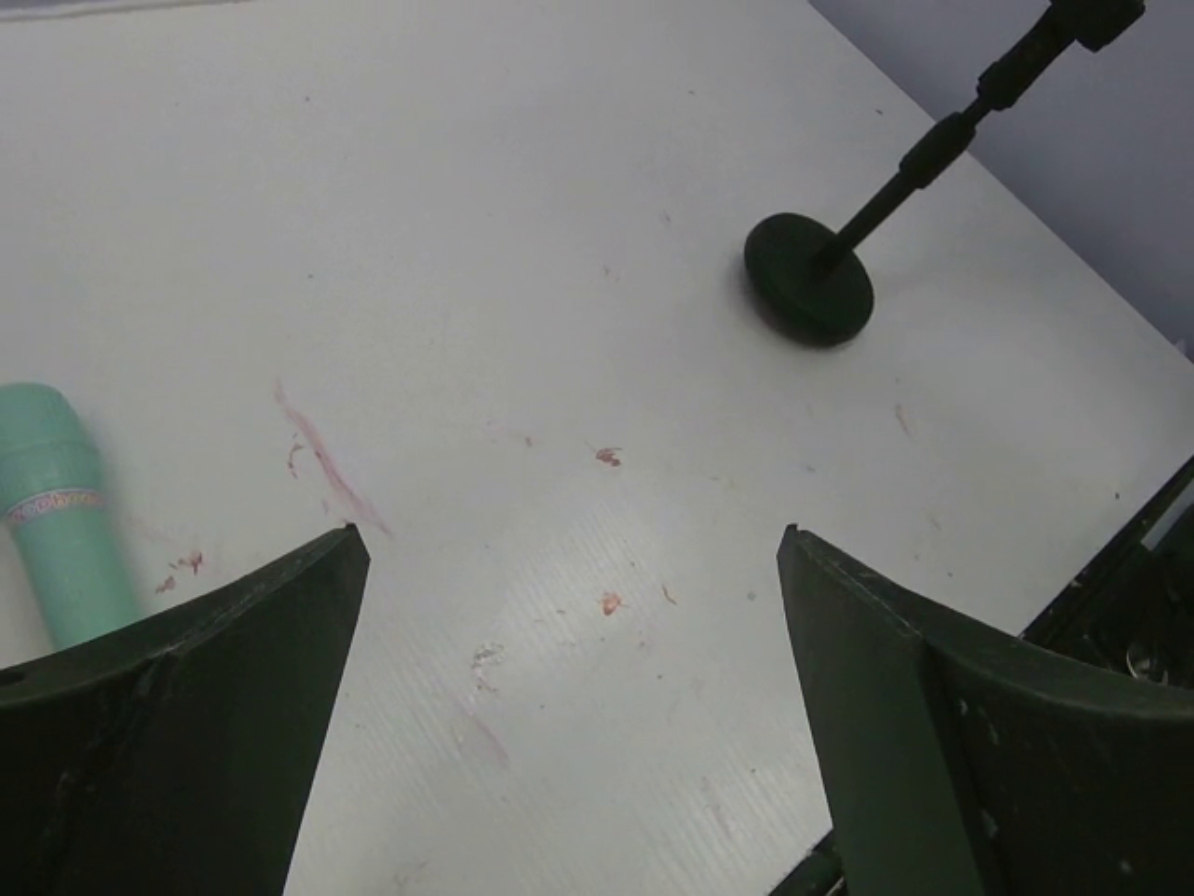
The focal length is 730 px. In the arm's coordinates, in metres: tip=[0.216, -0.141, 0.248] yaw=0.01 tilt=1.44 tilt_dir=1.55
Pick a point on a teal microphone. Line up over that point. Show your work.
Teal microphone: at (51, 475)
Going straight down, the gripper lands at: (461, 755)
Error right in the picture ≈ -0.193 m
Error up in the picture ≈ 0.099 m
Picture right, in the arm's axes = (cos(yaw), sin(yaw)) = (cos(0.01), sin(0.01)) = (1.000, 0.010)
Picture up, in the arm's axes = (-sin(yaw), cos(yaw)) = (-0.010, 1.000)
Move = error right * picture right + error up * picture up = -0.193 * (1.000, 0.010) + 0.099 * (-0.010, 1.000) = (-0.194, 0.097) m
Target = tip + move = (0.216, -0.141) + (-0.194, 0.097) = (0.022, -0.044) m
Distance to move = sqrt((-0.194)^2 + 0.097^2) = 0.217 m
Lined up to begin with (within 0.02 m)? 0.217 >= 0.02, so no
